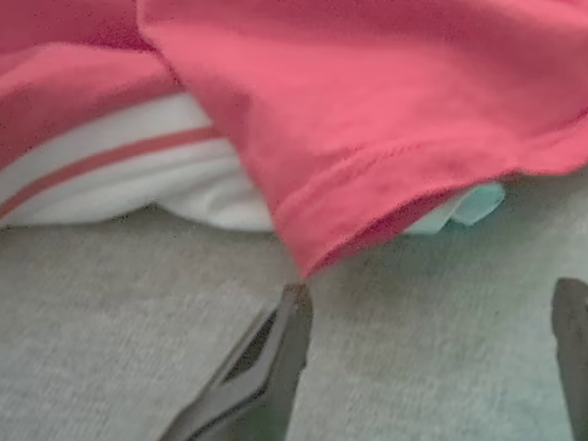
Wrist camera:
Query: Based on this photo, what's the distance between the point at (509, 385) and the garment seen at (398, 35) in centimeters?
Result: ~10.2 centimeters
Query: Depth-wise, which is further back, the garment seen at (398, 35) or the point at (473, 308)?
Result: the garment seen at (398, 35)
Query: So is the point at (509, 385) further from the camera than 9 centimeters, would you say?
Result: yes
Query: Compute the norm of the vector from the point at (526, 439) to the point at (329, 434). Answer in centimeters.
Result: ~4.3 centimeters
Query: please estimate depth for the point at (526, 439)
Answer in centimeters.
Result: ~11.7 centimeters
Query: Estimate the camera's range to the point at (329, 434). Answer in centimeters.
Result: ~12.8 centimeters
Query: Let me know the depth of the point at (338, 190). Answer in centimeters.
Result: ~13.6 centimeters
